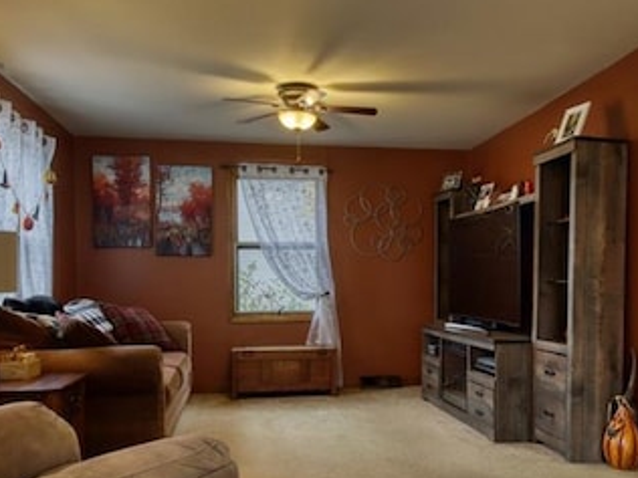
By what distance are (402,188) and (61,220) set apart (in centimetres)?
319

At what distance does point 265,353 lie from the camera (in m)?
5.98

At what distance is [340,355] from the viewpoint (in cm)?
633

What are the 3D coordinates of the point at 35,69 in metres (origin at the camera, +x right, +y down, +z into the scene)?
(-1.76, -1.05, 4.39)

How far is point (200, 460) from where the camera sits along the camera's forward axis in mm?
1546

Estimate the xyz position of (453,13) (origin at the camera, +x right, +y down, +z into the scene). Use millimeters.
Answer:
(679, -1121, 3326)

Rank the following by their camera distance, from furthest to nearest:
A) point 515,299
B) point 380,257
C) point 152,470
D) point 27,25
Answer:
point 380,257 > point 515,299 > point 27,25 > point 152,470

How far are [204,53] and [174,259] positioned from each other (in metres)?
2.82

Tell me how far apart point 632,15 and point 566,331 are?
189 centimetres

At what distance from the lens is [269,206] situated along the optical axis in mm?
6538

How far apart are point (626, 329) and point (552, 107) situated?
1919mm

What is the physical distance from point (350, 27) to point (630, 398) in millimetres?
2608

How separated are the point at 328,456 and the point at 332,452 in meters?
0.10

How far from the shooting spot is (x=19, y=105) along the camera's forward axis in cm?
490

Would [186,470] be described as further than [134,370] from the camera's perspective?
No

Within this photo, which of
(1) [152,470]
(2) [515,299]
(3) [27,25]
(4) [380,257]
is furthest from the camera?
(4) [380,257]

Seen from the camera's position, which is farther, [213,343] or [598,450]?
[213,343]

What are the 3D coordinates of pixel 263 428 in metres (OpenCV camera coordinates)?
(-0.39, 1.38, 4.72)

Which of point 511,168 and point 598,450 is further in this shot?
point 511,168

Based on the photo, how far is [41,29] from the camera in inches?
145

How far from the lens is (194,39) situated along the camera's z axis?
148 inches

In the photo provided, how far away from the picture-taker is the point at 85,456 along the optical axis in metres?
3.62

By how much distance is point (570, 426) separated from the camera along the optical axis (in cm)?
369
